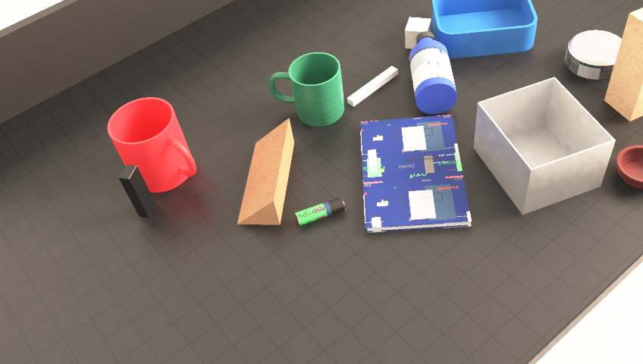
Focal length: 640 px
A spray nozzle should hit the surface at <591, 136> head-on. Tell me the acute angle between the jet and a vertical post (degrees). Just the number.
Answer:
90
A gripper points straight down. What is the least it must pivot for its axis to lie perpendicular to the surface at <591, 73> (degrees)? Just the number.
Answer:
90
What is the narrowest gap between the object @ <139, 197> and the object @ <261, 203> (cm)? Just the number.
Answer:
12.3
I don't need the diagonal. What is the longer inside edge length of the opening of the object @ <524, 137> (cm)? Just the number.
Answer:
12.7
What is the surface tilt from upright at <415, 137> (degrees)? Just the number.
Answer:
90
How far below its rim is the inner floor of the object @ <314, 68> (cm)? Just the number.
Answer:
7.9
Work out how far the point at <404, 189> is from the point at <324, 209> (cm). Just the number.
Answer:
11.0
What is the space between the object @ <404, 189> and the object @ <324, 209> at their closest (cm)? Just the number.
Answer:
2.5
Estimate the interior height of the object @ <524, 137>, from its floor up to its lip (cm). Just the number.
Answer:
8.4
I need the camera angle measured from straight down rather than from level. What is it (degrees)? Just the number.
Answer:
42
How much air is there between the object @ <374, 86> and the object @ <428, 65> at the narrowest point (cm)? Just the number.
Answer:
2.2
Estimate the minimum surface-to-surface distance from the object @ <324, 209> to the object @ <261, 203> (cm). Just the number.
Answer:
2.0
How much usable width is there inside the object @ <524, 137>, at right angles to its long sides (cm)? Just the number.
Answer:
11.0
